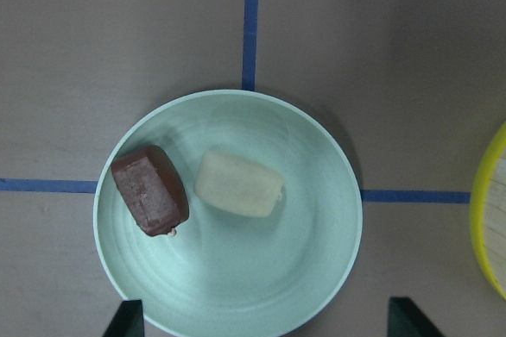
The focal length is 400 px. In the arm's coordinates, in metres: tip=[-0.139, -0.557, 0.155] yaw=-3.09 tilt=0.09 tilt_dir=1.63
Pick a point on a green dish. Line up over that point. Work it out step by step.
Green dish: at (236, 280)
Spot straight below the gripper: (247, 200)
Error right in the picture ≈ -0.010 m
Error up in the picture ≈ -0.069 m
Picture right, in the arm's axes = (cos(yaw), sin(yaw)) = (cos(-3.09), sin(-3.09)) = (-0.999, -0.052)
Picture up, in the arm's axes = (-sin(yaw), cos(yaw)) = (0.052, -0.999)
Move = error right · picture right + error up · picture up = -0.010 · (-0.999, -0.052) + (-0.069) · (0.052, -0.999) = (0.006, 0.069) m
Target = tip + move = (-0.139, -0.557) + (0.006, 0.069) = (-0.133, -0.488) m
Distance to move = √(0.006² + 0.069²) = 0.069 m
Already lined up (within 0.02 m)? 0.069 ≥ 0.02, so no
